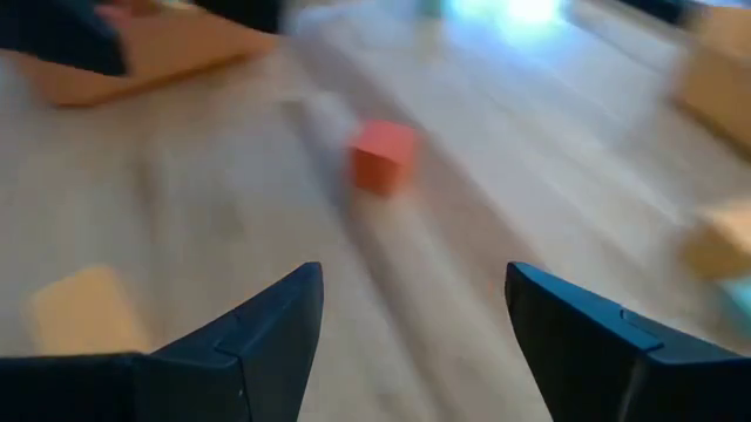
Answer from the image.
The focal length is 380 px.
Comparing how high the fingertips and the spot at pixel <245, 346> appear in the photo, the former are higher.
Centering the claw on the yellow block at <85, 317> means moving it 134 mm to the left and 40 mm down.
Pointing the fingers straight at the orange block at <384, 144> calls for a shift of 10 mm to the left and 17 mm up.
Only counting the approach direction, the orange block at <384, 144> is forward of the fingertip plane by 115 mm.
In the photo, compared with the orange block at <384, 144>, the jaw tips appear lower.
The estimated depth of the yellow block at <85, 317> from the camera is 156 mm.
